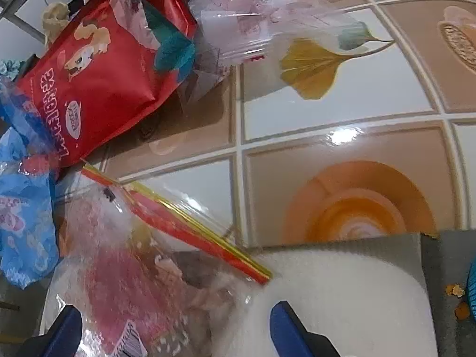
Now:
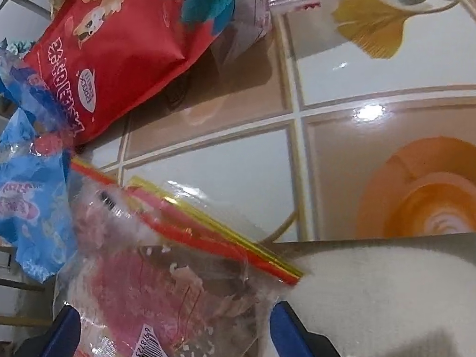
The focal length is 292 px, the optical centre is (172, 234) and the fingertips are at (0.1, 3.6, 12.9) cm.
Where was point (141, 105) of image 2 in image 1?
[118, 136]
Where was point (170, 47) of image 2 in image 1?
[144, 89]
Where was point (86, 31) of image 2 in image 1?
[76, 66]
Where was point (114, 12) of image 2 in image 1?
[101, 52]
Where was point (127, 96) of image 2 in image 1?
[107, 128]
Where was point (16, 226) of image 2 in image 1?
[2, 237]
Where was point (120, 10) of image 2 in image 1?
[106, 51]
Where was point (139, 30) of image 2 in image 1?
[121, 72]
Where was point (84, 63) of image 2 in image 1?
[72, 95]
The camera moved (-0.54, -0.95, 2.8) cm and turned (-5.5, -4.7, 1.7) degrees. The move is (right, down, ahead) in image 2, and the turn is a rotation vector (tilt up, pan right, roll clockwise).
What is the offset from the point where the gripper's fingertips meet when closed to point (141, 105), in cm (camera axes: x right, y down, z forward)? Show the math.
Same point in image 1: (118, 136)
Lens distortion: too large to triangulate
Depth: about 15.8 cm
Right of the camera: about -1.8 cm
Down from the camera: about -7.5 cm
From the fingertips = (right, down, depth) - fingertips = (-1.8, -7.5, 15.8) - (0.1, 3.6, 12.9) = (-1.9, -11.1, 2.9) cm
Between the fingers? no
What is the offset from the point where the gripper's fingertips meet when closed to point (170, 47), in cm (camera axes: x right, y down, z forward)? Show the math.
Same point in image 1: (144, 89)
Lens distortion: too large to triangulate
Depth: about 11.3 cm
Right of the camera: about -0.1 cm
Down from the camera: about -8.5 cm
From the fingertips = (right, down, depth) - fingertips = (-0.1, -8.5, 11.3) - (0.1, 3.6, 12.9) = (-0.2, -12.1, -1.6) cm
Between the fingers? no
